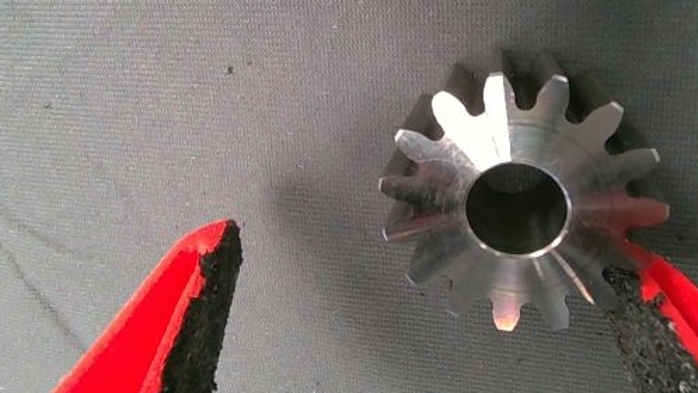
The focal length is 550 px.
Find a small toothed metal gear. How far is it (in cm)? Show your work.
Position in the image: (517, 207)
Opposite edges: (411, 115), (615, 265)
Size in the image = √((615 - 411)² + (265 - 115)²) = 253 px
True size ≈ 3.9 cm
Distance from the camera = focal length · true size / size in the image = 550 · 3.9 / 253 = 8.5 cm
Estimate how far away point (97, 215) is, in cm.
12.8
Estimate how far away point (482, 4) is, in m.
0.095
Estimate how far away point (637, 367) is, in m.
0.083
